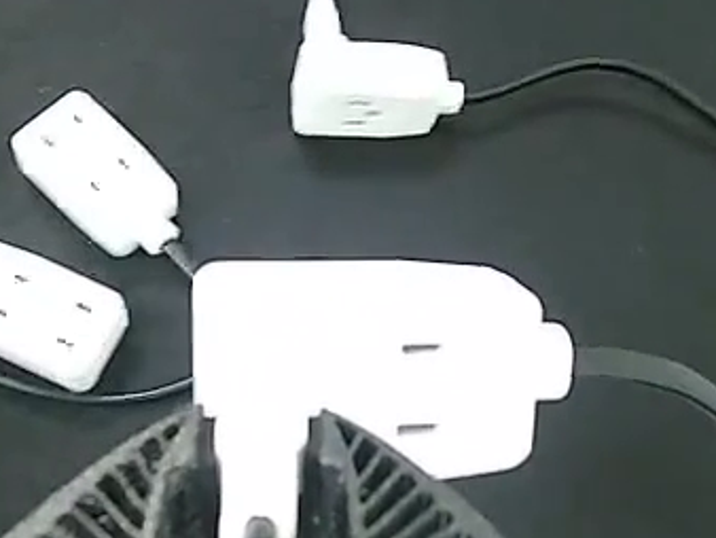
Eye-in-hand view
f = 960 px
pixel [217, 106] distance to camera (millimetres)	327
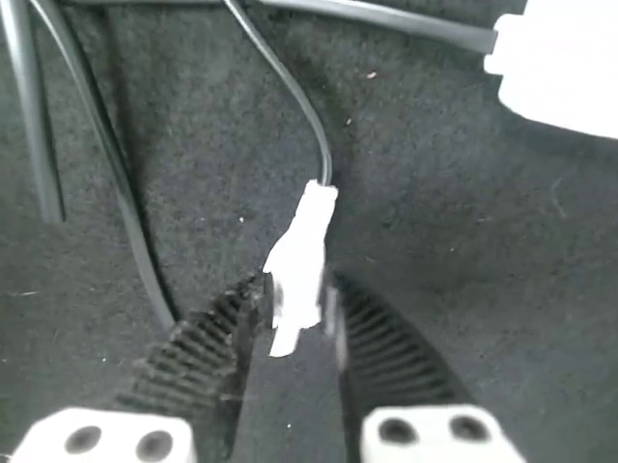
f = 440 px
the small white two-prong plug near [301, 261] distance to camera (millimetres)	123
